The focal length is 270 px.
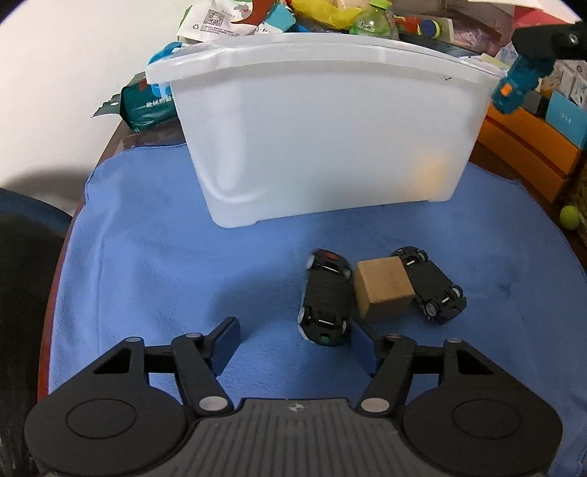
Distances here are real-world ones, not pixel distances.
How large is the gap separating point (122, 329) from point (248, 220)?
129 millimetres

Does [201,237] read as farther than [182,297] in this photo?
Yes

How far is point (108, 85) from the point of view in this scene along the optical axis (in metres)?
0.44

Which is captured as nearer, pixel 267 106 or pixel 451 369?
pixel 451 369

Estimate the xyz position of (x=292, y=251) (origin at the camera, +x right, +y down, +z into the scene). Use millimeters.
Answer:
(-1, -6, 204)

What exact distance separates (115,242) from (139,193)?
72 millimetres

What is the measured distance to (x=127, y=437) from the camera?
4.2 centimetres

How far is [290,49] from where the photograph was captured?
0.360ft

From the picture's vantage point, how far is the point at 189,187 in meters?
0.26

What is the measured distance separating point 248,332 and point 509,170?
0.44 m

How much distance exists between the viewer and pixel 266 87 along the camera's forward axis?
0.13 meters

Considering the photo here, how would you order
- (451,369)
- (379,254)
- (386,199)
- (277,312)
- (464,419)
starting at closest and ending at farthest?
(464,419) → (451,369) → (277,312) → (379,254) → (386,199)

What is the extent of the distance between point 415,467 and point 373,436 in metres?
0.01

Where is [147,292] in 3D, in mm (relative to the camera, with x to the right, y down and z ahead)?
(-107, 24, 178)

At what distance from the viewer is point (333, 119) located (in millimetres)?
158

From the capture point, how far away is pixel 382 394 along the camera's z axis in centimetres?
6.2

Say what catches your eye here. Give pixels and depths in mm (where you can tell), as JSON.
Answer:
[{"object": "blue cloth", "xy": [165, 275], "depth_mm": 188}, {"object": "translucent white bin", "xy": [330, 128], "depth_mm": 163}, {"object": "dark green pack", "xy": [146, 106], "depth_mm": 380}, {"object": "small green ball", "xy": [568, 217]}, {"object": "wooden cube", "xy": [383, 289], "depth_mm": 150}]

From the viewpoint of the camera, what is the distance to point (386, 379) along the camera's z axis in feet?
0.23
